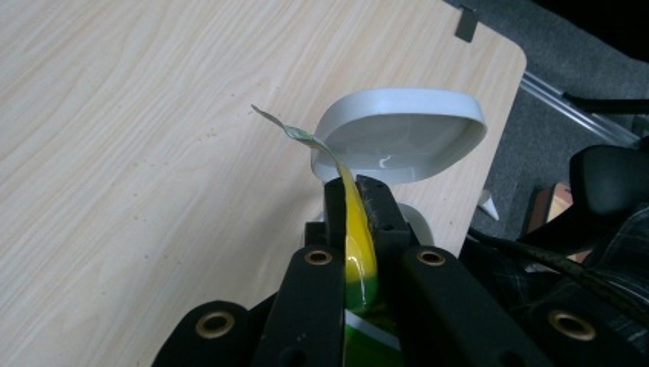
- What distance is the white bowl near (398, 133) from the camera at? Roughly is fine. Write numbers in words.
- Sixteen centimetres
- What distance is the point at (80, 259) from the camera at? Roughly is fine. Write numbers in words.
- Twenty-five centimetres
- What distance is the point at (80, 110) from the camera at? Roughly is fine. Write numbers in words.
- Twenty-eight centimetres
